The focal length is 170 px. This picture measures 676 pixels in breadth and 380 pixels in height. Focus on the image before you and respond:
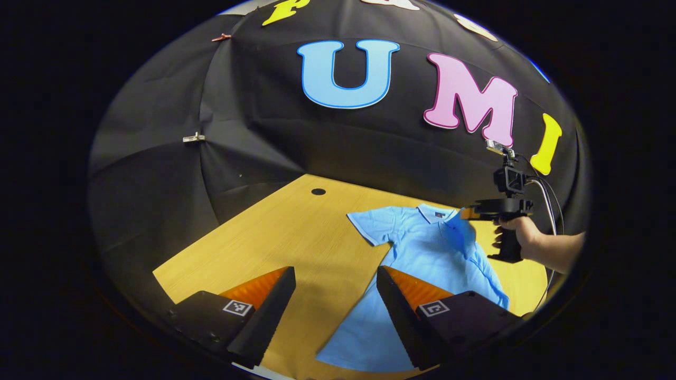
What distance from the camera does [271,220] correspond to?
1.423 feet

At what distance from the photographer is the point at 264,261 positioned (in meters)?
0.302

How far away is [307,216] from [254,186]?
35.4cm

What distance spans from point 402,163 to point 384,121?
0.172 meters

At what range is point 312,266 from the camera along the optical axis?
0.311 m

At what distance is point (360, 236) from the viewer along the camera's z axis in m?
0.409

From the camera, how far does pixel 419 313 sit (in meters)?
0.064

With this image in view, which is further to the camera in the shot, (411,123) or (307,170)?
(307,170)

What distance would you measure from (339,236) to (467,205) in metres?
0.522

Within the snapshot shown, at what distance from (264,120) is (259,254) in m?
0.544

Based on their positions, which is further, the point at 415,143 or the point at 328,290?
the point at 415,143

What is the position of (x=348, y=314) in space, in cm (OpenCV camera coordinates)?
(1.2, 22.6, 21.4)

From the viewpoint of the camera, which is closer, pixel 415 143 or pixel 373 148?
pixel 415 143

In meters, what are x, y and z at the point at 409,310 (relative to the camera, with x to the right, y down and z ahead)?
(0.040, 0.079, 0.072)

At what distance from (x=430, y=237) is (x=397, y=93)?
18.64 inches

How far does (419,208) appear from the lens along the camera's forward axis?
54.2 cm

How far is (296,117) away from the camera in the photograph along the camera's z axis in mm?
530

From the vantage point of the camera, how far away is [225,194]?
0.592m

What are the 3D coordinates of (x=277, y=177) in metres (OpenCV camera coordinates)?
(-0.268, -0.078, 0.681)

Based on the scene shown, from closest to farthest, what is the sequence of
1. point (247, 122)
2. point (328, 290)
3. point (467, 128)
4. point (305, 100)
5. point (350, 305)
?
point (350, 305) → point (328, 290) → point (467, 128) → point (305, 100) → point (247, 122)

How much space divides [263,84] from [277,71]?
3.21 inches

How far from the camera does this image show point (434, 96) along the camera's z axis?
36.4cm

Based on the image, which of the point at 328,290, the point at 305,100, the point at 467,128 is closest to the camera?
the point at 328,290
